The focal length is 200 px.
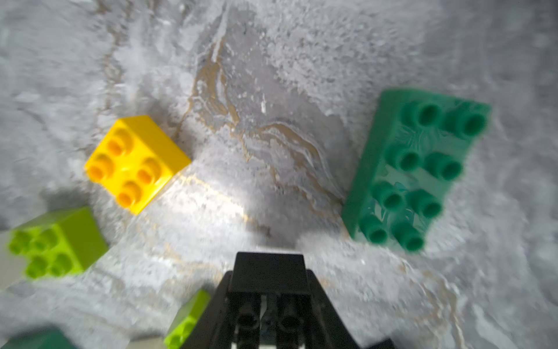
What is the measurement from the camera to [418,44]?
8.3 cm

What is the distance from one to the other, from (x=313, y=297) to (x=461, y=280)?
107 mm

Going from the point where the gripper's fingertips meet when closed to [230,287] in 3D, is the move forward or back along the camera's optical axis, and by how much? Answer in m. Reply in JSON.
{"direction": "back", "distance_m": 0.018}

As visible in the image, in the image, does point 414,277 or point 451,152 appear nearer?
point 451,152

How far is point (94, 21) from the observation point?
0.089 meters

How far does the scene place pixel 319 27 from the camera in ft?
0.274

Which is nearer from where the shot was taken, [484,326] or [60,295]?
[484,326]

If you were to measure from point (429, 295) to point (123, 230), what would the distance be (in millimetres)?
197

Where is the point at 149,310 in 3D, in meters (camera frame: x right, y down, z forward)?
(-0.089, 0.097, 0.145)

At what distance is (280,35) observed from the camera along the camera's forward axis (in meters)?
0.085

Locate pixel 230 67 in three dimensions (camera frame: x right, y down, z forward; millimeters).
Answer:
(-18, -45, 91)

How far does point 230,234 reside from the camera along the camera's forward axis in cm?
11.9

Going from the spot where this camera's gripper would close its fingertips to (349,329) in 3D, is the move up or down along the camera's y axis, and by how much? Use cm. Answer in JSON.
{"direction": "down", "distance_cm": 5.2}

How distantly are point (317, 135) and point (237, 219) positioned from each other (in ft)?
0.208

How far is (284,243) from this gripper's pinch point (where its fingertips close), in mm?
26

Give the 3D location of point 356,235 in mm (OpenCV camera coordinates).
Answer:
(40, 28, 92)

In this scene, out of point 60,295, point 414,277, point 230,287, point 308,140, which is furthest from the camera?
point 60,295

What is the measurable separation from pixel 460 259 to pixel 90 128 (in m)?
0.218

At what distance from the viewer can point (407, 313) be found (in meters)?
0.127

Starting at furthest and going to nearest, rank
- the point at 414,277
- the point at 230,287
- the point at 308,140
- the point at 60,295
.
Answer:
the point at 60,295, the point at 414,277, the point at 308,140, the point at 230,287

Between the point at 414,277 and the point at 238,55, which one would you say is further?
the point at 414,277

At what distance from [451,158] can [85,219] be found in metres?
0.190

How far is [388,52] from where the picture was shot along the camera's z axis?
84 mm

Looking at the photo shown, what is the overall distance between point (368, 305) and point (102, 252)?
17.4 centimetres

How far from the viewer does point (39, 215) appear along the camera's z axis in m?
0.125

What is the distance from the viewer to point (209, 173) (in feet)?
0.353

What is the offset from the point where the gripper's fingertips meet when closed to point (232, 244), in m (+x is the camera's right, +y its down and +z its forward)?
(-0.024, -0.008, 0.026)
